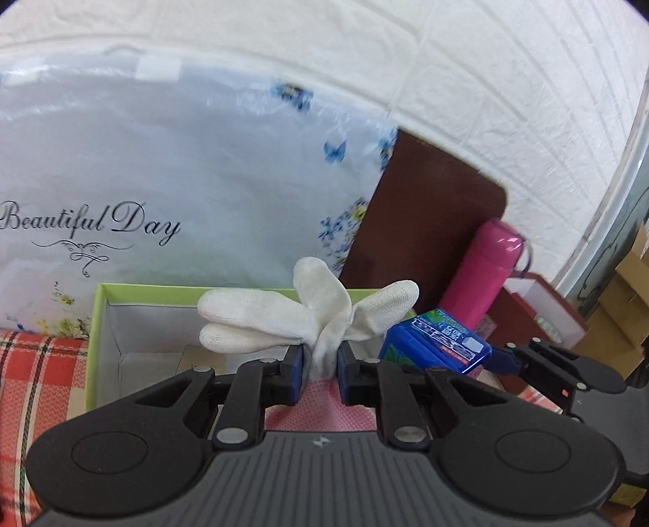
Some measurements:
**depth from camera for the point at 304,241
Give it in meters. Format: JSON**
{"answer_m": 0.26}

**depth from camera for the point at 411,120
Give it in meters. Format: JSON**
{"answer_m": 0.24}

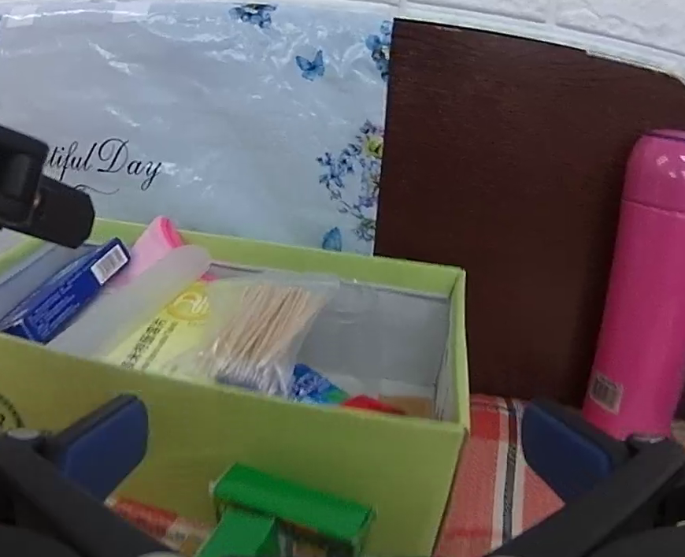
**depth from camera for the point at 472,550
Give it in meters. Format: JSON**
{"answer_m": 0.26}

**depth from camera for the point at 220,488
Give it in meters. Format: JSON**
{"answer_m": 0.22}

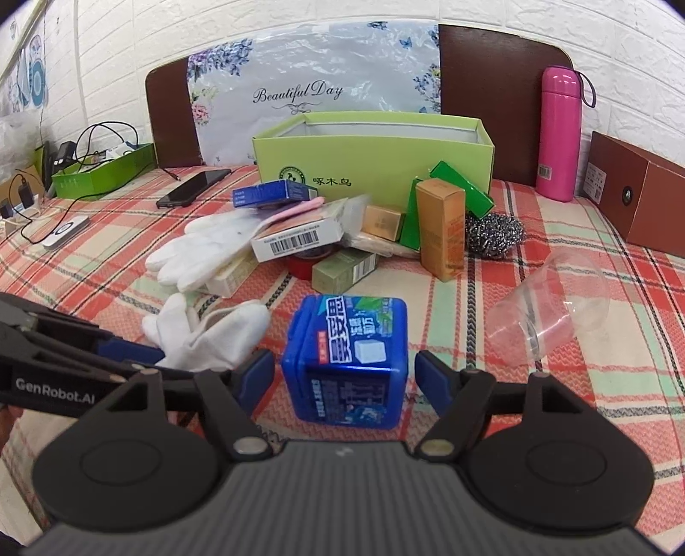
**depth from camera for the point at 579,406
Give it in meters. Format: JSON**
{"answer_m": 0.06}

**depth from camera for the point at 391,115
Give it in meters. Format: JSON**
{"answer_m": 0.42}

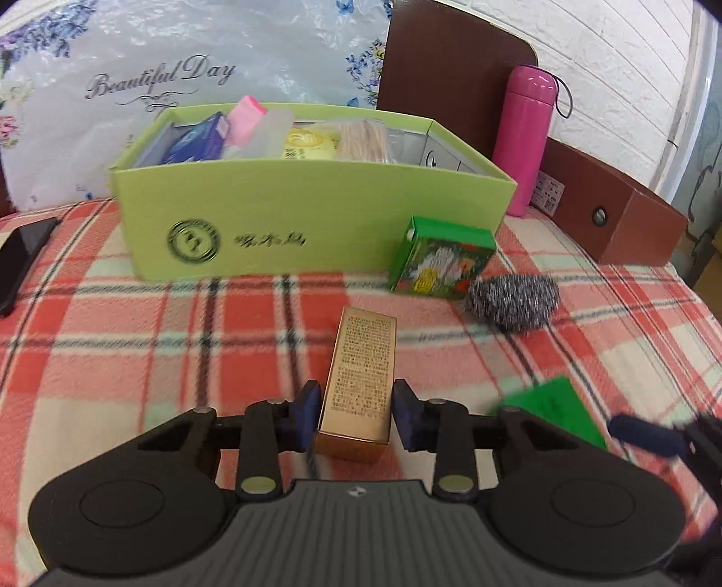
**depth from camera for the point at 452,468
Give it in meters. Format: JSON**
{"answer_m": 0.07}

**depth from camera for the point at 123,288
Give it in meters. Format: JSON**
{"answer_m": 0.19}

